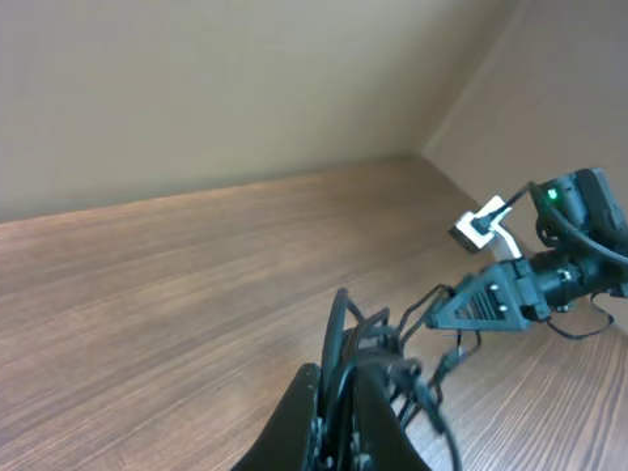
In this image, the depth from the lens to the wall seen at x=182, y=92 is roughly fifty-two centimetres.
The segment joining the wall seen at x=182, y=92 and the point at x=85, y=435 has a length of thirty-eight centimetres.
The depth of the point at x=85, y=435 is thirty-seven centimetres.
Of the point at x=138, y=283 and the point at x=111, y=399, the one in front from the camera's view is the point at x=111, y=399.
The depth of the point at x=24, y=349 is forty centimetres.
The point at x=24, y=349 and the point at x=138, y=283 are twelve centimetres apart.
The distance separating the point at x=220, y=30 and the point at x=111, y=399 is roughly forty-one centimetres.
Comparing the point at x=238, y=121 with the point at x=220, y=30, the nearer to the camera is the point at x=220, y=30.
